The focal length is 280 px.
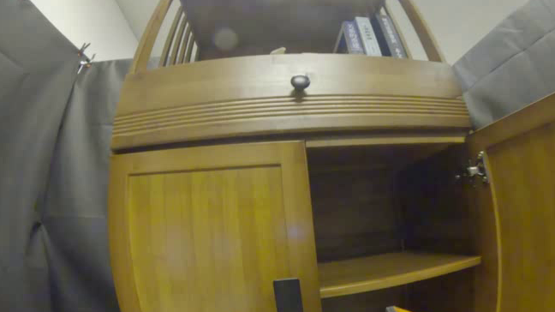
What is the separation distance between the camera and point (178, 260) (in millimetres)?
313

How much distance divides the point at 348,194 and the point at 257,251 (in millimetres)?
422

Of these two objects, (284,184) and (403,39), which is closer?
(284,184)

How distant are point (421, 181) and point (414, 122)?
236 mm

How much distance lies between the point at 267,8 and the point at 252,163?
0.687 metres

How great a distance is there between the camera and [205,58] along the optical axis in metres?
0.921

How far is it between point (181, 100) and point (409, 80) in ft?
1.205

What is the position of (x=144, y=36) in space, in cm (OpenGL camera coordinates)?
(-28.5, 28.9, -47.9)

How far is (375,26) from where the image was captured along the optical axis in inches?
25.81

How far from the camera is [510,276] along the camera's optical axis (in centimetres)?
24.6

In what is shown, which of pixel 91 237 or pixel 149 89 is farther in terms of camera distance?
pixel 91 237

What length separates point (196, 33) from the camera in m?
0.851

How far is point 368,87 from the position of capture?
0.401 meters

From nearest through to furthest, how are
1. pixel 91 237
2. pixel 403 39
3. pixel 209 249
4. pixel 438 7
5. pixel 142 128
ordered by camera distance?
pixel 209 249, pixel 142 128, pixel 403 39, pixel 91 237, pixel 438 7

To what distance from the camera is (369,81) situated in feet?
1.331

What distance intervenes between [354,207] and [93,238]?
2.983 ft

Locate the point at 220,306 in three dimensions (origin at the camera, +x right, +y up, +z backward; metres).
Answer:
(-0.080, -0.215, -0.298)

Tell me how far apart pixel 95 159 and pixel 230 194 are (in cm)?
90.5

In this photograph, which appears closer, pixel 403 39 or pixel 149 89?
pixel 149 89

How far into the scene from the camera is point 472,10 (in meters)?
1.354

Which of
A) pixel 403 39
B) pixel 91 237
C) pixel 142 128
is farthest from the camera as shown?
pixel 91 237

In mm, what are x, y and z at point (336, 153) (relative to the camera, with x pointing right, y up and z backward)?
(96, 5, -442)

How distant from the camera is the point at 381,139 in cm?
38.4
